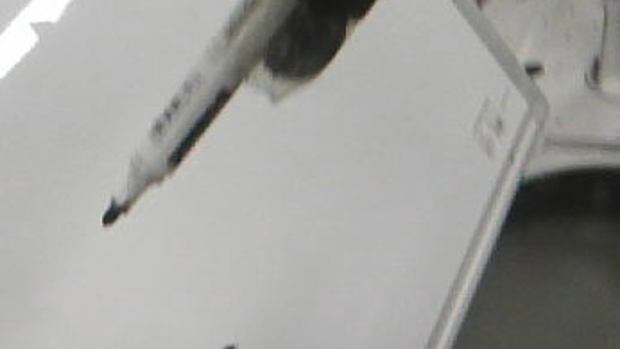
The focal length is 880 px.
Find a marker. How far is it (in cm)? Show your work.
Location: (269, 2)
Endpoints: (186, 76), (226, 103)
Size in the image = √((226 - 186)² + (103 - 76)²) = 48 px
True size ≈ 1.4 cm
Distance from the camera = focal length × true size / size in the image = 880 × 1.4 / 48 = 25.7 cm
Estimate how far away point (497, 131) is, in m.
0.693
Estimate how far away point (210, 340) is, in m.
0.443
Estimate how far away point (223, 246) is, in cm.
46.3
